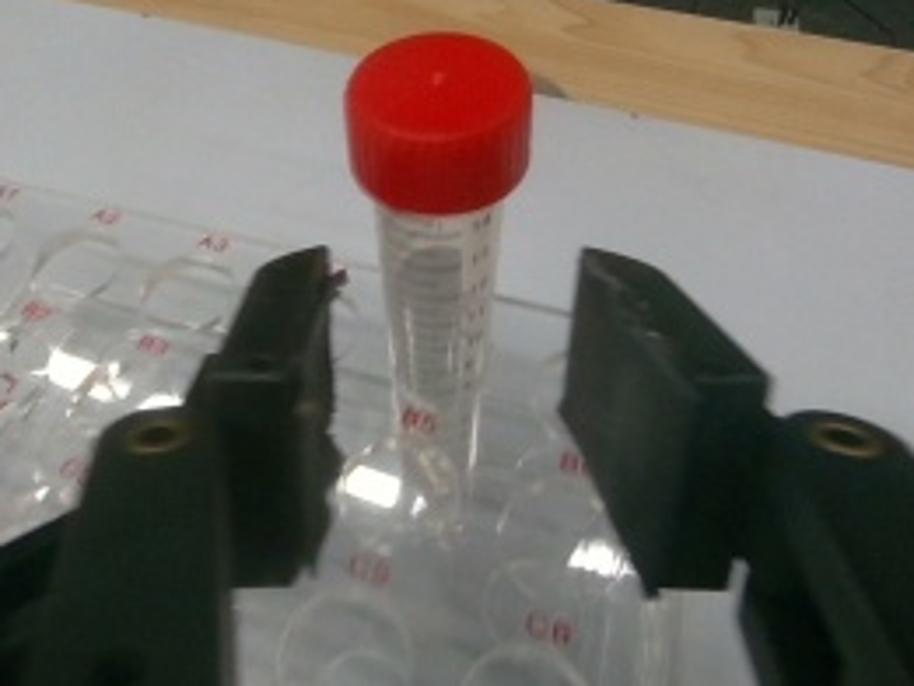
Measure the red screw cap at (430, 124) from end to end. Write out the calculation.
Physical size ≈ 2.0 cm
Opposite edges: (348, 124), (530, 124)
Apparent size = 530 − 348 = 182 px
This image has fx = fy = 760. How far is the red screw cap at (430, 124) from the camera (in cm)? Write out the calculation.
Depth = focal length × physical size ÷ apparent size = 760 × 2.0 ÷ 182 = 8.4 cm
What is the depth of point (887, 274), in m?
0.22
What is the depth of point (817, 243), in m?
0.23
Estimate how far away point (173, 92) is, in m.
0.29
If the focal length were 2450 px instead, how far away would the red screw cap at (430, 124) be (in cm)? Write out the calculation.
Depth = focal length × physical size ÷ apparent size = 2450 × 2.0 ÷ 182 = 26.9 cm
